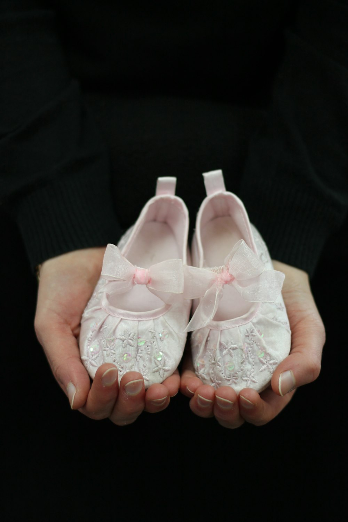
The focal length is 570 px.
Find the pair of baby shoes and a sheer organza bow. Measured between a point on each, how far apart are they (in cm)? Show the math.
Pair of baby shoes: pixel (171, 287), depth ≈ 30.4 cm
Sheer organza bow: pixel (235, 276), depth ≈ 31.0 cm
Offset in the image plane ≈ 3.6 cm
Depth offset = 31.0 - 30.4 = 0.6 cm
Straight-line distance = sqrt(offset in the image plane^2 + depth offset^2) = sqrt(3.6^2 + 0.6^2) = 3.6 cm
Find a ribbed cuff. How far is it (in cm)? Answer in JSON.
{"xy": [67, 218], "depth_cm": 35.9}
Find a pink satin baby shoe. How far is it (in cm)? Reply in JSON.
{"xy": [234, 295], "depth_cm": 32.7}
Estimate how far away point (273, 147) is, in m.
0.380
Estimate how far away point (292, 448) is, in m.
0.369
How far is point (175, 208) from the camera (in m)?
0.351
